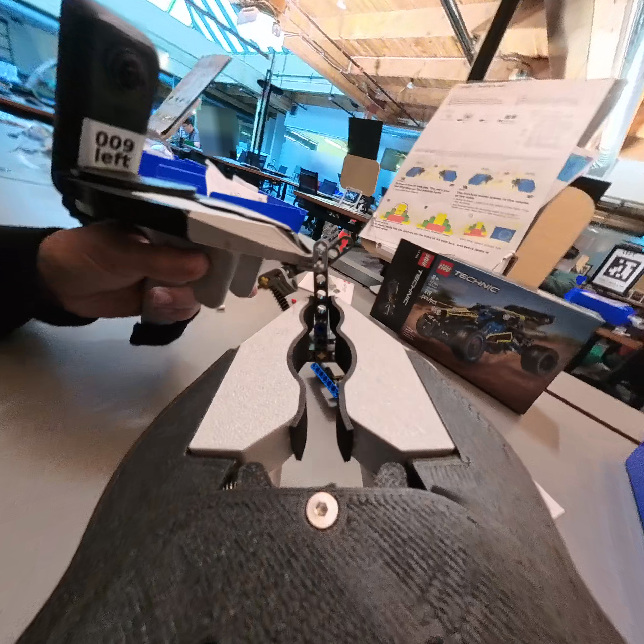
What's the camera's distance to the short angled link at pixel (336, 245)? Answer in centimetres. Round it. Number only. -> 14
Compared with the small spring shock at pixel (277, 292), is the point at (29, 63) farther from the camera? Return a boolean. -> True
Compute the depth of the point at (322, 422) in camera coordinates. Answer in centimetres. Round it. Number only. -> 23
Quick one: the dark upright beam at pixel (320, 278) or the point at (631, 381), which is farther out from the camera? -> point at (631, 381)
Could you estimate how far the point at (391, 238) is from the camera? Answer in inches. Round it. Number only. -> 22
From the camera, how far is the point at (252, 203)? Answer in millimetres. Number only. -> 569
